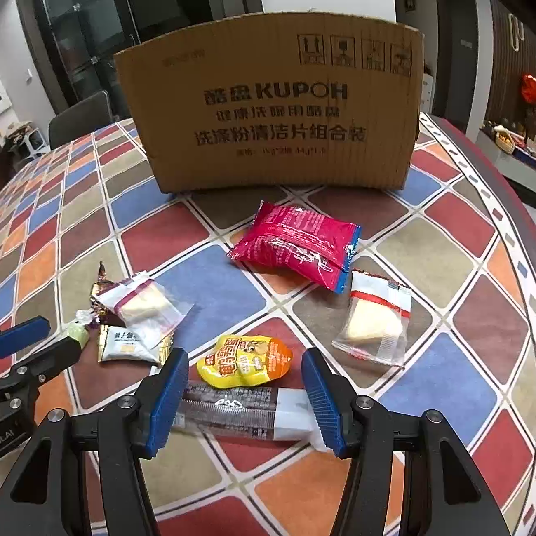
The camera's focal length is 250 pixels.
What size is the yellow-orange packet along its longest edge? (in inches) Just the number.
1.8
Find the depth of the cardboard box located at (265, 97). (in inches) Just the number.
5.6
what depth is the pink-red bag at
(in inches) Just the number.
5.8
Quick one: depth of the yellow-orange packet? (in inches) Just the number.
4.6
